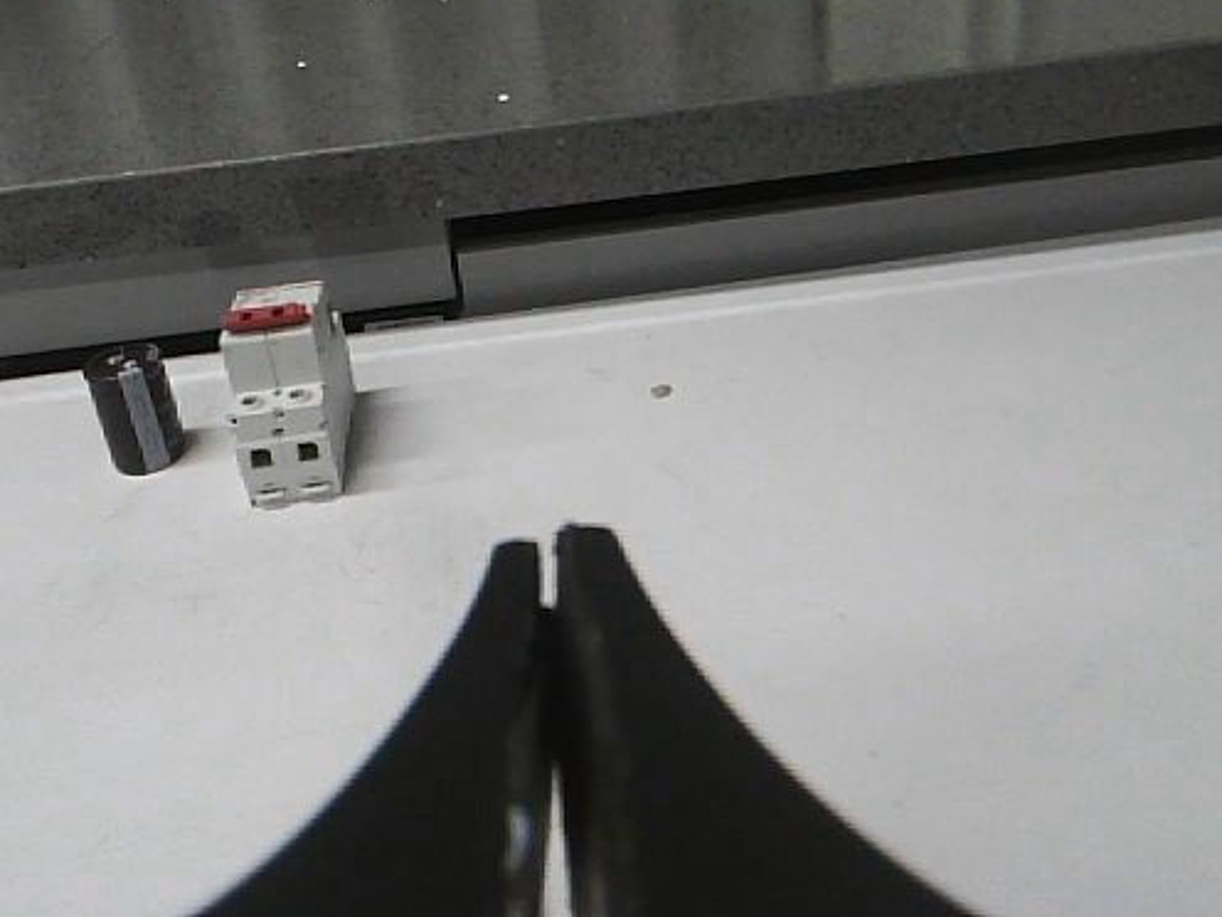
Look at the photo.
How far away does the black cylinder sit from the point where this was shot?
The black cylinder sits about 47.4 cm away.
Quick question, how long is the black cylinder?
5.0 cm.
